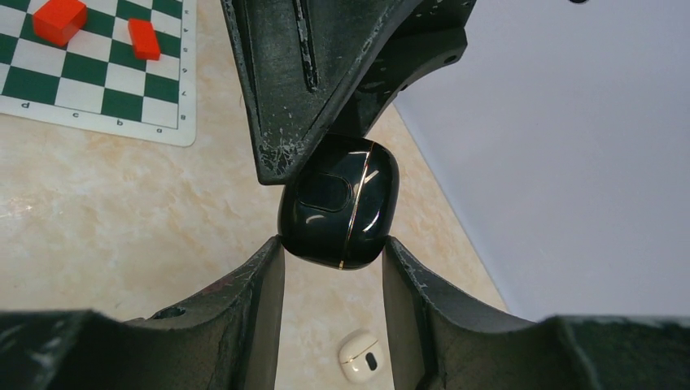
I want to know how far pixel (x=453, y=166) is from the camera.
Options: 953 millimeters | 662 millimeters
662 millimeters
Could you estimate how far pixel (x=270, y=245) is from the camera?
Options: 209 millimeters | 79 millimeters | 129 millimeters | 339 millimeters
129 millimeters
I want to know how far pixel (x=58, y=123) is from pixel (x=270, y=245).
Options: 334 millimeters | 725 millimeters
334 millimeters
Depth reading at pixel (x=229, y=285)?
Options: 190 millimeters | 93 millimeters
93 millimeters
